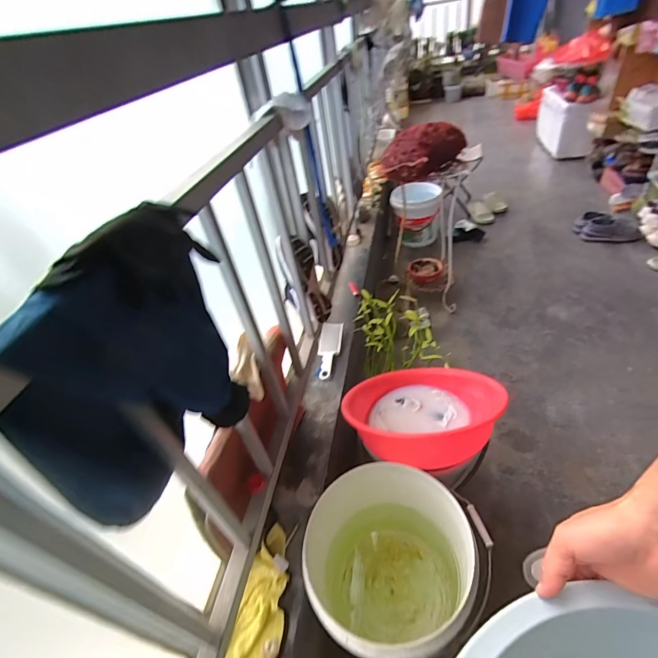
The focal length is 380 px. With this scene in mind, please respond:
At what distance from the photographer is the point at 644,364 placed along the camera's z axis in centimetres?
122.6

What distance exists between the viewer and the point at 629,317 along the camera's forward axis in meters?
1.417

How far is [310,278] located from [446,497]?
22.48 inches

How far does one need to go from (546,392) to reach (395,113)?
2138 mm

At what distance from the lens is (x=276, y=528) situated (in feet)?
2.427

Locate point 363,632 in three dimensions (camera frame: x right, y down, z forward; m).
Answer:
(0.074, 0.652, 0.795)

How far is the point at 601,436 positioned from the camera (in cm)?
107.0

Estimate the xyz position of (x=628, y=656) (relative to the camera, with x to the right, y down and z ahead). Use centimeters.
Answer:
(28.8, 31.5, 34.8)

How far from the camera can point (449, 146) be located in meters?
1.267

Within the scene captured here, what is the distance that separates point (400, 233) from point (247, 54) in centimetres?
138.7

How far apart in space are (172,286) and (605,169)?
2693mm

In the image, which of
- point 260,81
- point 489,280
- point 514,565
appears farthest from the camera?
point 489,280

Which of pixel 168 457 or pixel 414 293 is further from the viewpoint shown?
pixel 414 293

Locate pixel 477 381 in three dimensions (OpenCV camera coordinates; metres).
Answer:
(0.364, 0.129, 0.910)

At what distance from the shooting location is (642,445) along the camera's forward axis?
3.347ft

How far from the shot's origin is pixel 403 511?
908 mm

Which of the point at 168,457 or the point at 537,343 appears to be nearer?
the point at 168,457

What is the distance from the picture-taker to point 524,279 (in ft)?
5.413

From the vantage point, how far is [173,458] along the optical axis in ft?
1.463

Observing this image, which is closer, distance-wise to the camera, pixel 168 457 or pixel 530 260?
pixel 168 457

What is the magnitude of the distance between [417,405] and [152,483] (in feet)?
2.238

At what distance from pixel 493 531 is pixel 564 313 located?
0.959m

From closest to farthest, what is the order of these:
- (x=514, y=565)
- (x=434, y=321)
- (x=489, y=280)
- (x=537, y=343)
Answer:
(x=514, y=565) → (x=537, y=343) → (x=434, y=321) → (x=489, y=280)
